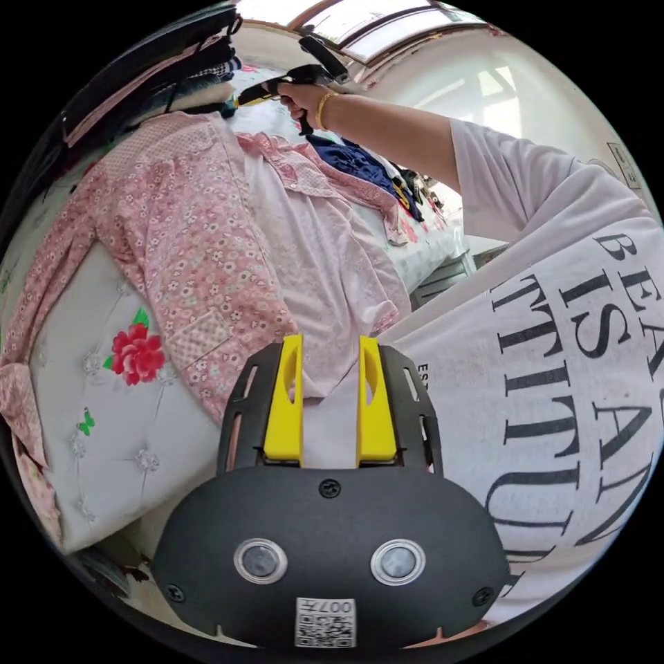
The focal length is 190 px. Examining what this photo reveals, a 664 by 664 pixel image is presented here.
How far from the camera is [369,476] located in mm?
49
